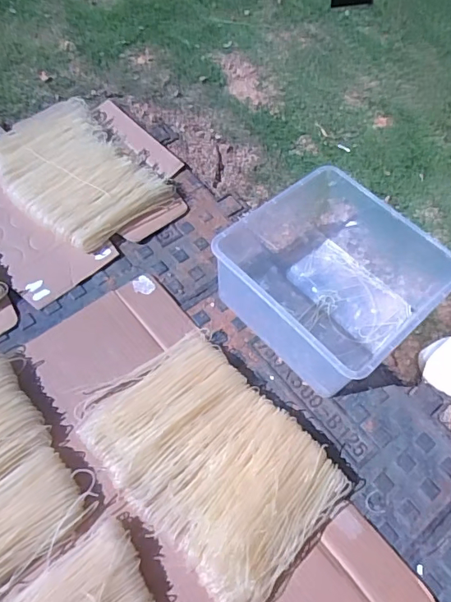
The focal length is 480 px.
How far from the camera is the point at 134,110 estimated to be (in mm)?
1075

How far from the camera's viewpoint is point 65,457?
69.4 cm

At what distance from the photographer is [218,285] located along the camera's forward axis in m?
0.85

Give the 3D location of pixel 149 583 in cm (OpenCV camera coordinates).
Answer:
(-9.8, 36.0, 62.8)

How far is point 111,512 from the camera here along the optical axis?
66.5 centimetres

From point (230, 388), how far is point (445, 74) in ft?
3.41

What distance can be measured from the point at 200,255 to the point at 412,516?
21.17 inches

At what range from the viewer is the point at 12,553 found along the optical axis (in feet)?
1.99

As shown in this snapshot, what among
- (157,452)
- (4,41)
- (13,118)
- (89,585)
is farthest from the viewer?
(4,41)

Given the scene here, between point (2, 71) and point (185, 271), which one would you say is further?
point (2, 71)

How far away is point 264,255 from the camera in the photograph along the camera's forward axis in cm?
90.2

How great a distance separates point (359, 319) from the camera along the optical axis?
851 mm

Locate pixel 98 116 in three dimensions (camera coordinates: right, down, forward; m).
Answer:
(-0.280, -0.407, 1.038)

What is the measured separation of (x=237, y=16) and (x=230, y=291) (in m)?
0.93

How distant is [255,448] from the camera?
2.262 feet

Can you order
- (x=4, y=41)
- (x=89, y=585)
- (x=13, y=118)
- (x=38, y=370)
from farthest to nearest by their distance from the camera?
(x=4, y=41) → (x=13, y=118) → (x=38, y=370) → (x=89, y=585)

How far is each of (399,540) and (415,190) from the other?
70.1cm

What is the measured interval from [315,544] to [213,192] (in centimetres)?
64.7

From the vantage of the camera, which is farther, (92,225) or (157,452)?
(92,225)

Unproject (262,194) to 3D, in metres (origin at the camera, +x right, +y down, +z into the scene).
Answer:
(0.077, -0.222, 0.994)

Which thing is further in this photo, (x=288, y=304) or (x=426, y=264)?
(x=426, y=264)

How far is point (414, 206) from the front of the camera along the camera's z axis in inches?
40.62

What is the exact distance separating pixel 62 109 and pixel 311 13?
792 mm
